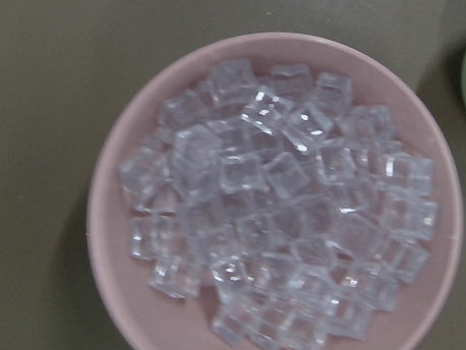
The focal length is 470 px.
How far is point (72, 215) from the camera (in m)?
0.34
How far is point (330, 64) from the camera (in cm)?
27.3
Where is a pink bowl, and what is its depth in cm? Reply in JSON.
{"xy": [169, 332], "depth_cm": 27.1}
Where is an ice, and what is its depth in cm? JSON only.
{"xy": [267, 112], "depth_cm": 28.7}
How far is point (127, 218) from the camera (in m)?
0.28
